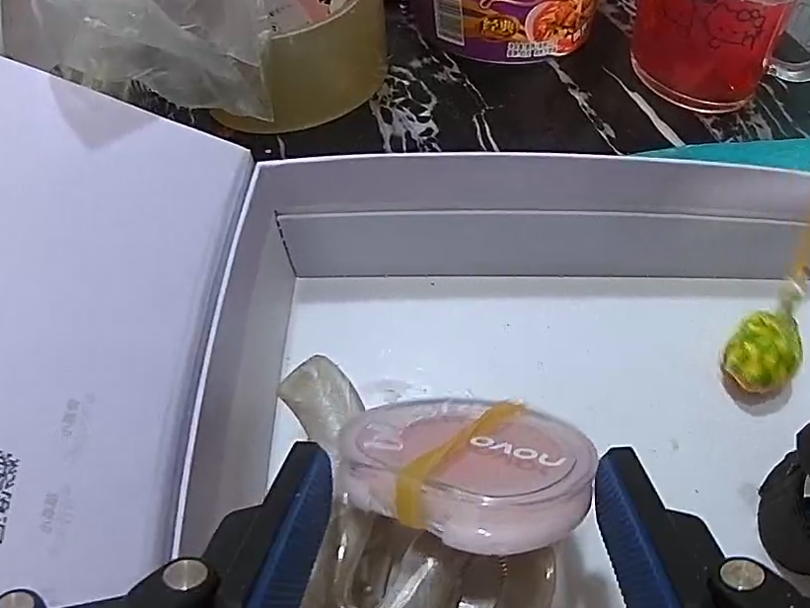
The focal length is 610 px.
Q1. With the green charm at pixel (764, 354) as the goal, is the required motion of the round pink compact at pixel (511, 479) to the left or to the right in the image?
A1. right

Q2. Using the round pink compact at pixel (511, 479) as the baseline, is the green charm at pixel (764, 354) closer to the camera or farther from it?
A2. farther

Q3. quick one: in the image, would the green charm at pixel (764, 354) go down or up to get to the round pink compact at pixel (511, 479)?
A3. down

